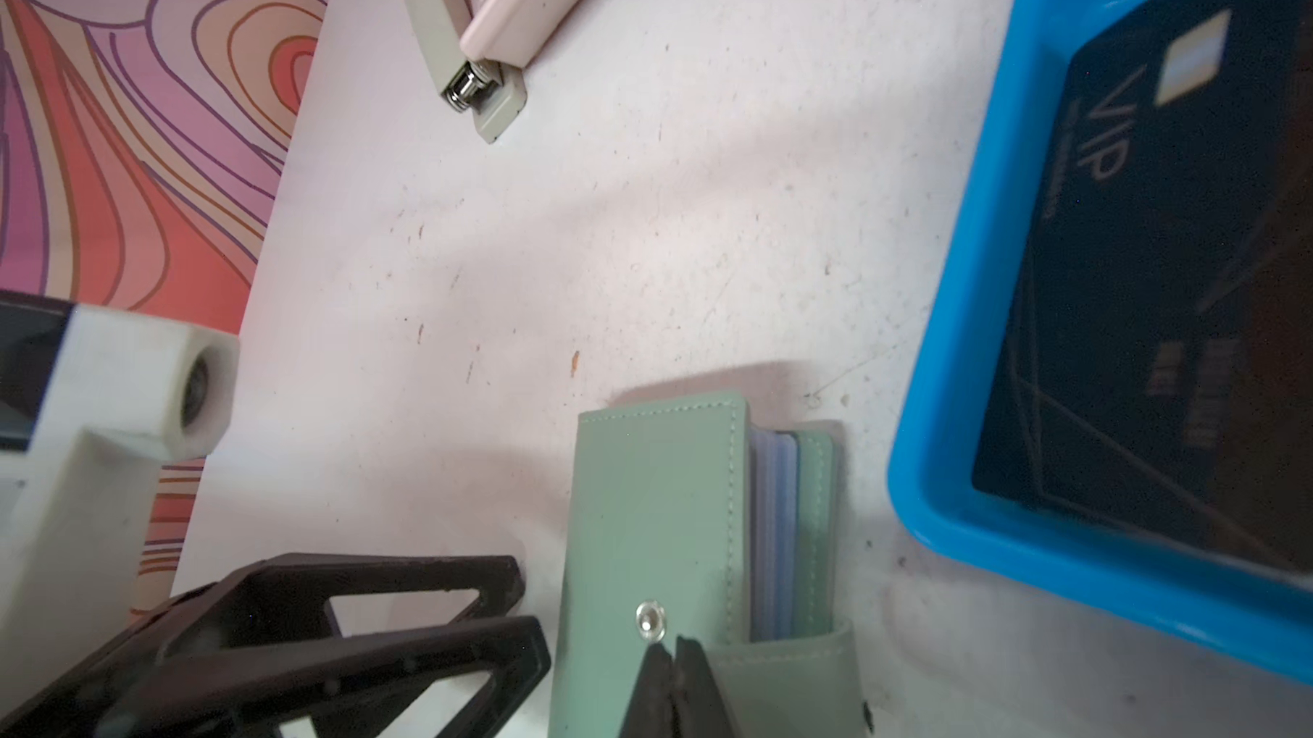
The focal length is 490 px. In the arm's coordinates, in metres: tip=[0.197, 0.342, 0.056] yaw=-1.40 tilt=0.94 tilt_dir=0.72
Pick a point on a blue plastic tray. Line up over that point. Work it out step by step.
Blue plastic tray: pixel (1214, 606)
Where the gripper would land: (758, 633)
Error right in the image ≈ 0.079 m
Error up in the image ≈ 0.014 m
Image right, in the arm's axes = (cos(yaw), sin(yaw)) = (cos(-1.40), sin(-1.40)) = (0.170, -0.985)
Image up, in the arm's axes = (-sin(yaw), cos(yaw)) = (0.985, 0.170)
Move = error right * image right + error up * image up = 0.079 * (0.170, -0.985) + 0.014 * (0.985, 0.170) = (0.027, -0.075) m
New position = tip + move = (0.197, 0.342) + (0.027, -0.075) = (0.224, 0.267) m
Length of the move = sqrt(0.027^2 + (-0.075)^2) = 0.080 m
Lined up before the move (within 0.02 m)? 0.080 >= 0.02, so no
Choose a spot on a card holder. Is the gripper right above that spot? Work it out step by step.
Card holder: pixel (659, 495)
Where the gripper would land: (758, 633)
Error right in the image ≈ -0.013 m
Error up in the image ≈ 0.033 m
Image right, in the arm's axes = (cos(yaw), sin(yaw)) = (cos(-1.40), sin(-1.40)) = (0.170, -0.985)
Image up, in the arm's axes = (-sin(yaw), cos(yaw)) = (0.985, 0.170)
Move = error right * image right + error up * image up = -0.013 * (0.170, -0.985) + 0.033 * (0.985, 0.170) = (0.030, 0.018) m
New position = tip + move = (0.197, 0.342) + (0.030, 0.018) = (0.227, 0.360) m
Length of the move = sqrt(0.030^2 + 0.018^2) = 0.035 m
Lined up (within 0.02 m)? 0.035 >= 0.02, so no
